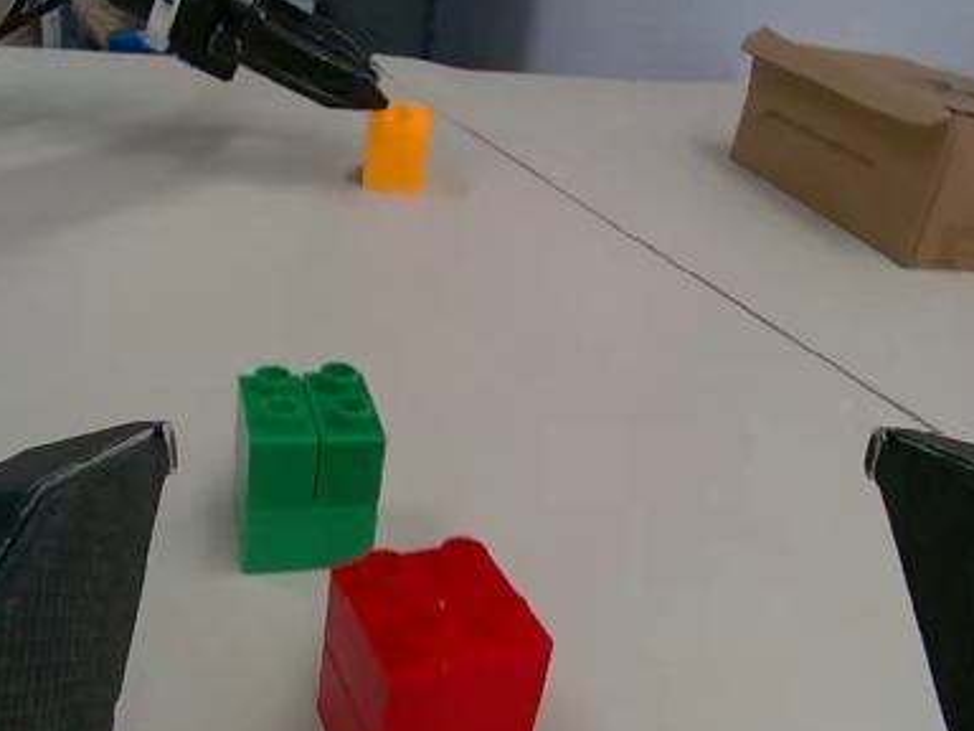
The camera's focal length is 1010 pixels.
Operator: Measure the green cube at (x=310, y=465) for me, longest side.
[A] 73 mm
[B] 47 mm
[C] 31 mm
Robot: [B]
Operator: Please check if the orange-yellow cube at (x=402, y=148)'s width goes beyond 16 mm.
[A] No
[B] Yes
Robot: [B]
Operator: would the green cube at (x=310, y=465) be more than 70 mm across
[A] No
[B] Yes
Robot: [A]
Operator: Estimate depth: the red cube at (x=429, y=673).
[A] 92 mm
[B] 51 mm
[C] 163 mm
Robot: [C]
